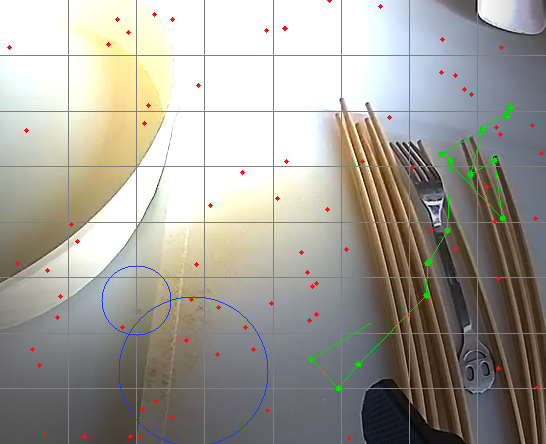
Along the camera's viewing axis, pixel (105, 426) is 212 millimeters out.
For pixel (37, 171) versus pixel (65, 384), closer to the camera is pixel (65, 384).
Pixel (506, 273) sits 277 millimeters from the camera.
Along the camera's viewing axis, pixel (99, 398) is 219 millimeters out.
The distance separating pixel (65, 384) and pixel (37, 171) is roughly 129 millimeters.
